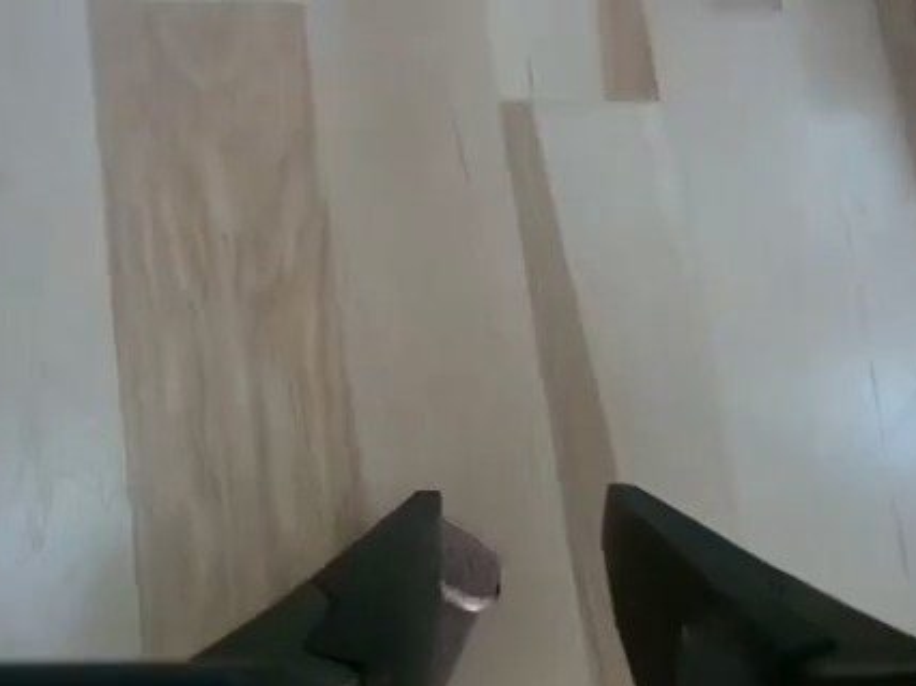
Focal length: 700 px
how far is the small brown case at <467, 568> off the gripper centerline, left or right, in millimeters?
left: 10

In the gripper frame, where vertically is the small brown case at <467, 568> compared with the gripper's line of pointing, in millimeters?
down: 28

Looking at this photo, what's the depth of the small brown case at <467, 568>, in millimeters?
144

